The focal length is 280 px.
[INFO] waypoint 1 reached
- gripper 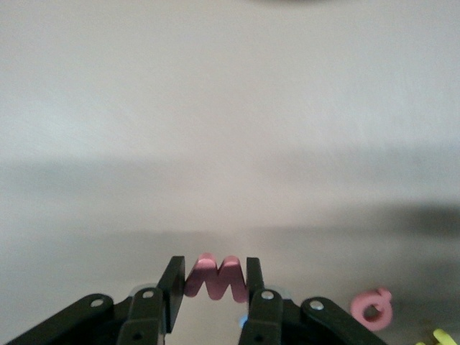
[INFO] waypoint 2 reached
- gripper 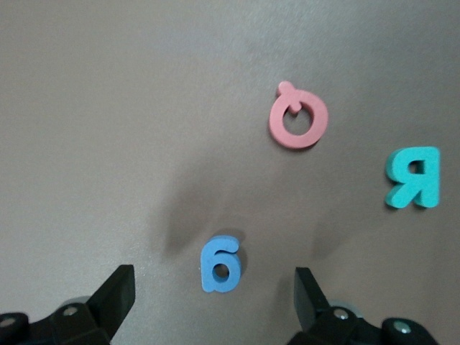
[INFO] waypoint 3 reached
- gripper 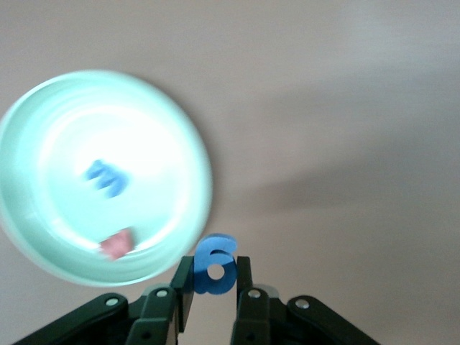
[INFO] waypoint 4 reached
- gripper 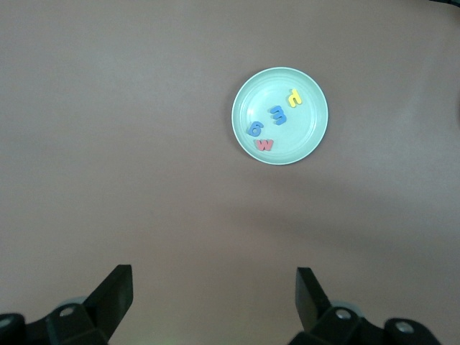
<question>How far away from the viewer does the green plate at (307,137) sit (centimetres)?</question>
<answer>approx. 59.8 cm</answer>
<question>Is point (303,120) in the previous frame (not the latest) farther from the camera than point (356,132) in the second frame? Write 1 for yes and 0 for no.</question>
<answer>1</answer>
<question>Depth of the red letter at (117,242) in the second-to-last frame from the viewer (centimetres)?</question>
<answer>approx. 28.2 cm</answer>
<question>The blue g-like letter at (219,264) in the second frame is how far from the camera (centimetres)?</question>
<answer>approx. 17.2 cm</answer>
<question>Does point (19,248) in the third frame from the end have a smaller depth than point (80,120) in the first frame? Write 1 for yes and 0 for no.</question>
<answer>1</answer>
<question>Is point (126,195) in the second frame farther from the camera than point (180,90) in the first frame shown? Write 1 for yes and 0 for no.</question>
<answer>0</answer>
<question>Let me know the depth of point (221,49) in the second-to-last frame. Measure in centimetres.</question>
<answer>approx. 25.3 cm</answer>
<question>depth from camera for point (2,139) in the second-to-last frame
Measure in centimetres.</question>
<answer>approx. 25.4 cm</answer>
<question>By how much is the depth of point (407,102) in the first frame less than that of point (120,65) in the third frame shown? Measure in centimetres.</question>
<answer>3.4 cm</answer>
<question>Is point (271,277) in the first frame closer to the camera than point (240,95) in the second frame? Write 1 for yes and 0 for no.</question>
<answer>0</answer>
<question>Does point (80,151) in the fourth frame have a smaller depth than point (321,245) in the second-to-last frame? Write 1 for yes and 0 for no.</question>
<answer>0</answer>
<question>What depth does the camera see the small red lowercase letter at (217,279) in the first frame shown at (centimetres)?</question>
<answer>approx. 14.8 cm</answer>
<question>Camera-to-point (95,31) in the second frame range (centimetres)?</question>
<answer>approx. 16.9 cm</answer>
